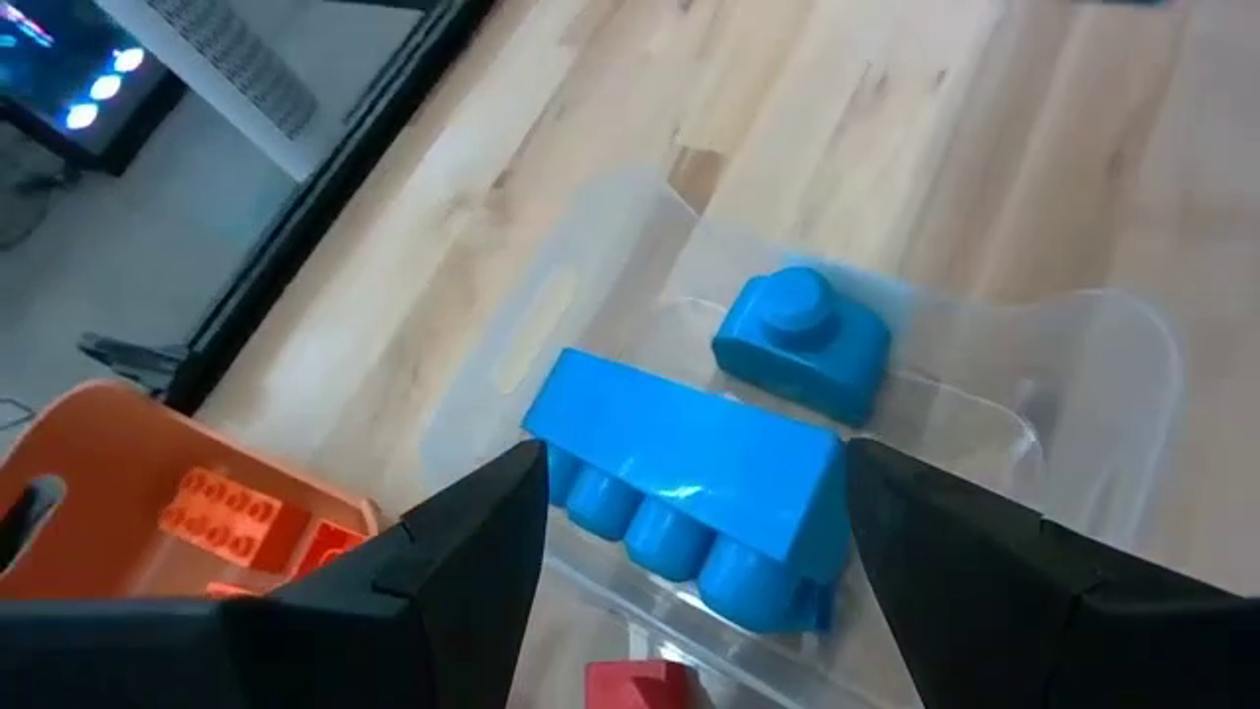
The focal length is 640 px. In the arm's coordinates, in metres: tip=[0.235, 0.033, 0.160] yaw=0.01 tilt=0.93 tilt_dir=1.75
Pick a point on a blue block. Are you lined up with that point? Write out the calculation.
Blue block: pixel (802, 341)
Spot straight below the gripper: (741, 579)
Error right in the picture ≈ 0.028 m
Error up in the picture ≈ 0.084 m
Picture right, in the arm's axes = (cos(yaw), sin(yaw)) = (cos(0.01), sin(0.01)) = (1.000, 0.010)
Picture up, in the arm's axes = (-sin(yaw), cos(yaw)) = (-0.010, 1.000)
Move = error right * picture right + error up * picture up = 0.028 * (1.000, 0.010) + 0.084 * (-0.010, 1.000) = (0.027, 0.084) m
Goal = tip + move = (0.235, 0.033) + (0.027, 0.084) = (0.262, 0.117) m
Length of the move = sqrt(0.027^2 + 0.084^2) = 0.088 m
Lined up (within 0.02 m)? 0.088 >= 0.02, so no
